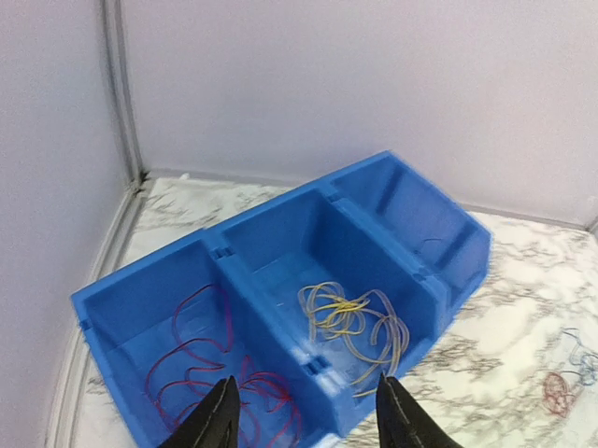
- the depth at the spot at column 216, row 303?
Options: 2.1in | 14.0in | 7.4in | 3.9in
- 14.0in
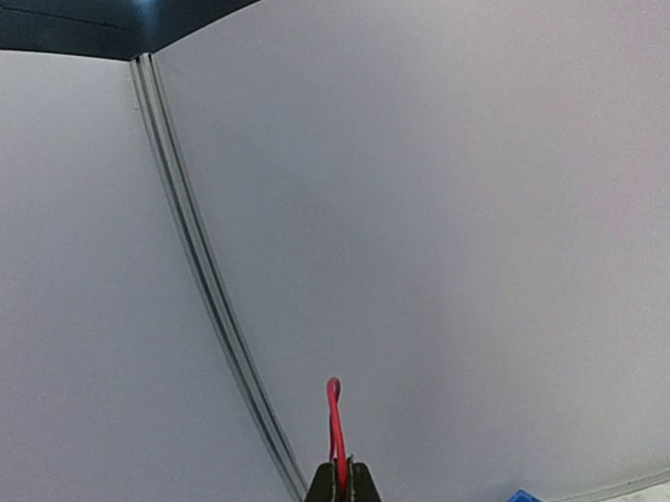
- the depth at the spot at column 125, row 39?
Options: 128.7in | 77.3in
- 128.7in
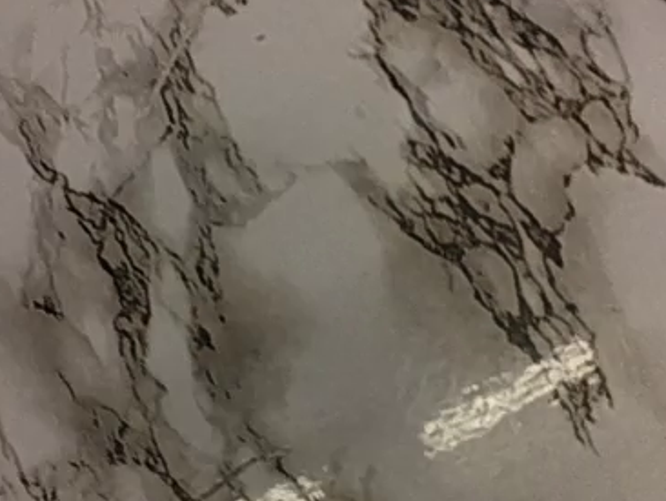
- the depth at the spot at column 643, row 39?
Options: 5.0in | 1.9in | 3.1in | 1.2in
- 5.0in
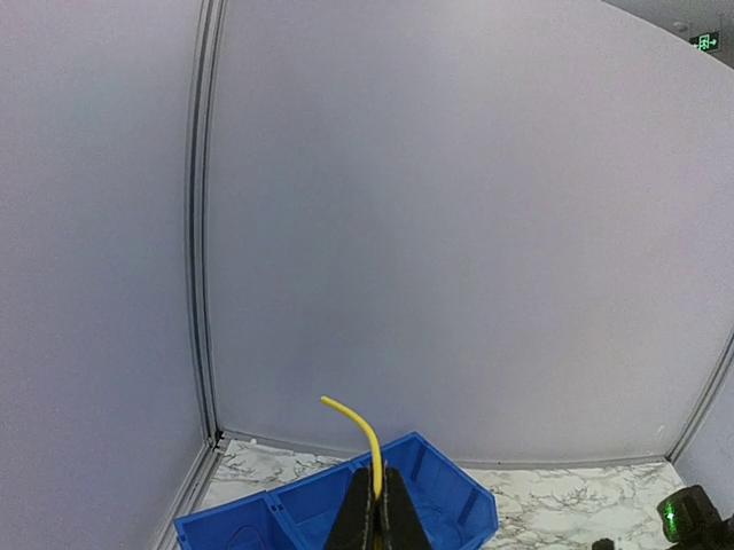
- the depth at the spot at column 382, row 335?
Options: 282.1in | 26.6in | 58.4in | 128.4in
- 26.6in
